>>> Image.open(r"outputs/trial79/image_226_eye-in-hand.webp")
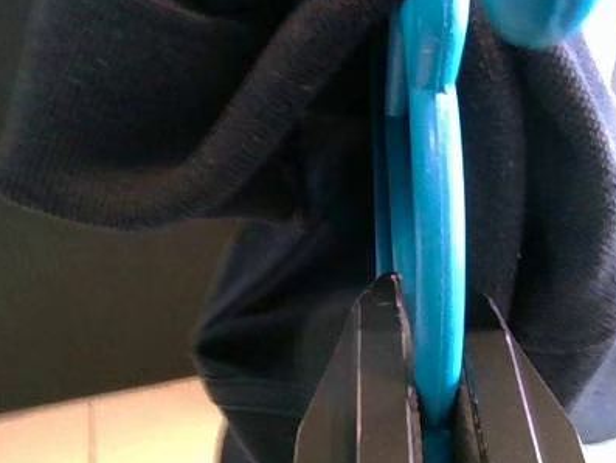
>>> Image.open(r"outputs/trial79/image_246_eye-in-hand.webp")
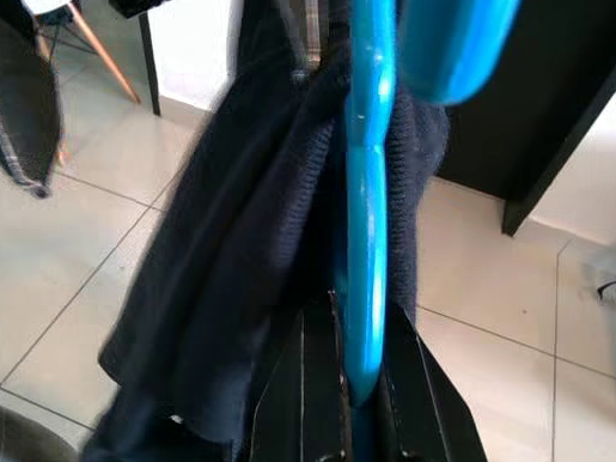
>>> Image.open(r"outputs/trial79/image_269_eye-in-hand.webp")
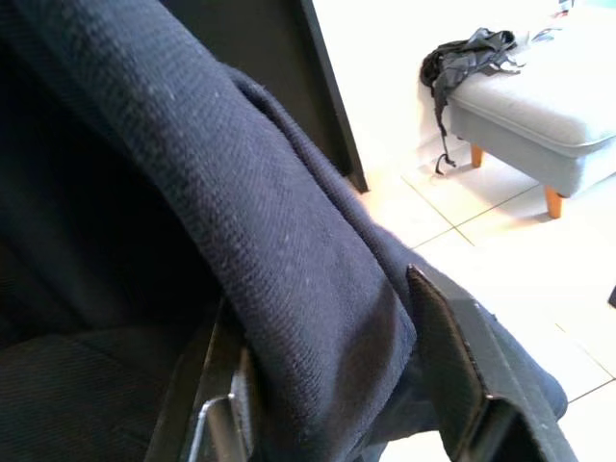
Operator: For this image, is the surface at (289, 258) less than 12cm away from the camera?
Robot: Yes
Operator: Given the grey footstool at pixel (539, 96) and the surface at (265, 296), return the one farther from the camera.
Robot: Probably the grey footstool at pixel (539, 96).
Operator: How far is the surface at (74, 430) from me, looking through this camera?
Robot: I'd say 9.7cm.
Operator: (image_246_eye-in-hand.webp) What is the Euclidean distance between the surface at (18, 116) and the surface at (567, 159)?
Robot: They're about 119.2cm apart.
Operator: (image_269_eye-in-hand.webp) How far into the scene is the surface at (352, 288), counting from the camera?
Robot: The camera is 9.9cm from the surface at (352, 288).
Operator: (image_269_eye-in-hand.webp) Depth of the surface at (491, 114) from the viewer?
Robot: About 95.7cm.
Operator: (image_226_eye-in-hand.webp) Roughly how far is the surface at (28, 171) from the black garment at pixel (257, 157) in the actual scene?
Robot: I get 3.9cm.
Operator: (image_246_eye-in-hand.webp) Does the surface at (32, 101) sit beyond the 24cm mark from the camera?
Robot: No
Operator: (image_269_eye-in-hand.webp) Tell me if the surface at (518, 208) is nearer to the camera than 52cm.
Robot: No
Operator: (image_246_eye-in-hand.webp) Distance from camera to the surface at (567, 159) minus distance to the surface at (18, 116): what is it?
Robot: The surface at (567, 159) is farther by 98.1cm.
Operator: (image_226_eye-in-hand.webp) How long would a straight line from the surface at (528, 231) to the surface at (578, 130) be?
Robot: Around 2.1cm.
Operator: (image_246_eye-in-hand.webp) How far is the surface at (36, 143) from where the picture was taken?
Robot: Around 12.5cm.
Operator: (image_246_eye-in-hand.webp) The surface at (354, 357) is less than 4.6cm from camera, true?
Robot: No
